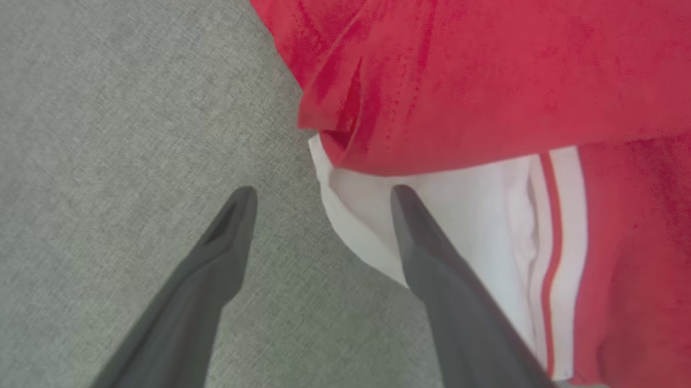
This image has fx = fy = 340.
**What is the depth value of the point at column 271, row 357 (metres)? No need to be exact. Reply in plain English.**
Looking through the camera, the point at column 271, row 357 is about 0.14 meters away.

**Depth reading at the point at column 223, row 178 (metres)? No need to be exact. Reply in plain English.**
The point at column 223, row 178 lies at roughly 0.14 meters from the camera.

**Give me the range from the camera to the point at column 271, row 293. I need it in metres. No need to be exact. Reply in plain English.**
Relative to the camera, the point at column 271, row 293 sits at a depth of 0.14 meters.

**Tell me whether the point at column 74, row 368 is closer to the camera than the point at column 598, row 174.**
nope

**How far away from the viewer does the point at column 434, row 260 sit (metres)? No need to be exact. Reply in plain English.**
The distance from the camera to the point at column 434, row 260 comes out to 0.08 meters.

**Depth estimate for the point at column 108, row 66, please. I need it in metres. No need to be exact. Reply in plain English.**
The distance between the lens and the point at column 108, row 66 is 0.15 meters.

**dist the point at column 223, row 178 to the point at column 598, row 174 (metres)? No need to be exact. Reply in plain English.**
distance from the point at column 223, row 178 to the point at column 598, row 174 is roughly 0.14 meters

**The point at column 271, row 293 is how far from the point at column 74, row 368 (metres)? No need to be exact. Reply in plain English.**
The straight-line distance between the point at column 74, row 368 and the point at column 271, row 293 is 0.10 meters.

